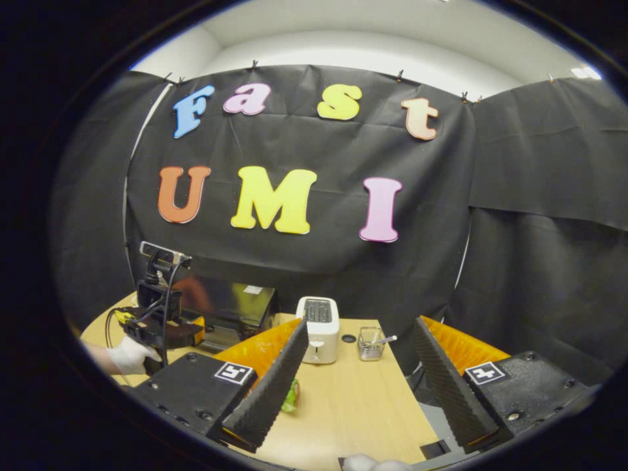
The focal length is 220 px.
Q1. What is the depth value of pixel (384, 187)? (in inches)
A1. Looks like 32.4 inches.

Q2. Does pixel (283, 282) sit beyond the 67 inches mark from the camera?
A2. no

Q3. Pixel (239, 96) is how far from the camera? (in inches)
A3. Depth: 32.1 inches.

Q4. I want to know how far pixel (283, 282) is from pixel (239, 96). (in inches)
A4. Straight line: 42.7 inches.

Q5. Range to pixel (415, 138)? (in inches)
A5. It's 30.8 inches away.

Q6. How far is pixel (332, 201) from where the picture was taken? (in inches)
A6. Around 34.0 inches.

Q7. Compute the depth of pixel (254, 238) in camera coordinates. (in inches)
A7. It's roughly 35.4 inches from the lens.

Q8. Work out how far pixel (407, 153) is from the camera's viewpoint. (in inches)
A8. Around 31.4 inches.

